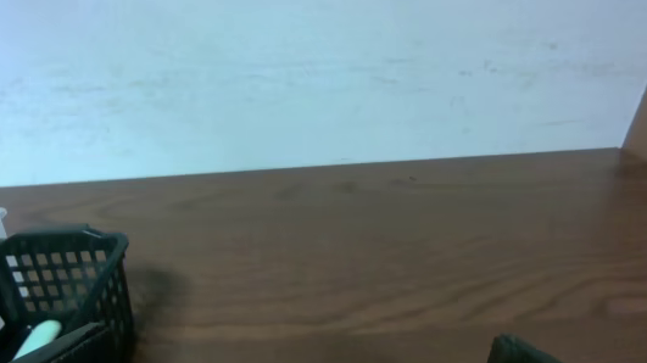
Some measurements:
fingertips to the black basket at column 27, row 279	32.0 cm
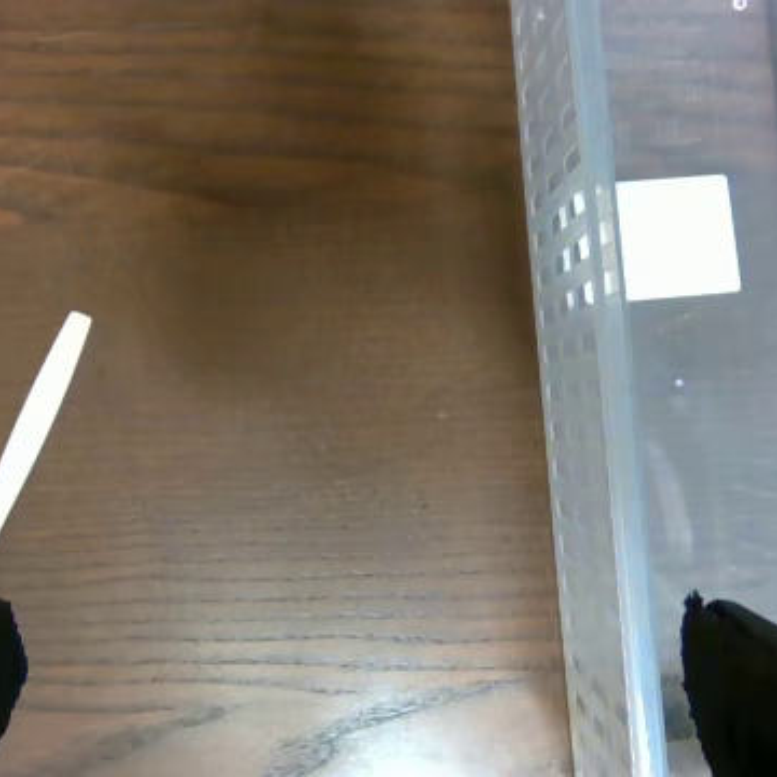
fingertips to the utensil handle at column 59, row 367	19.5 cm
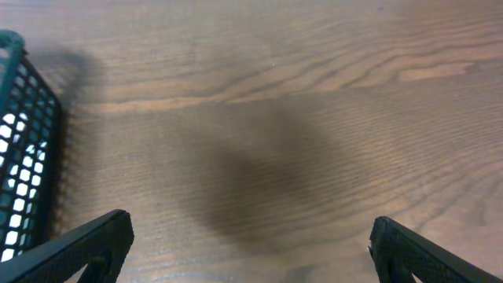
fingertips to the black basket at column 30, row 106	24.6 cm
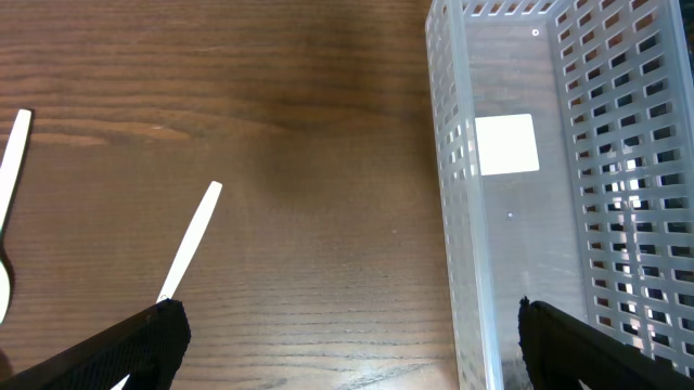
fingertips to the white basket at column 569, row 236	24.7 cm
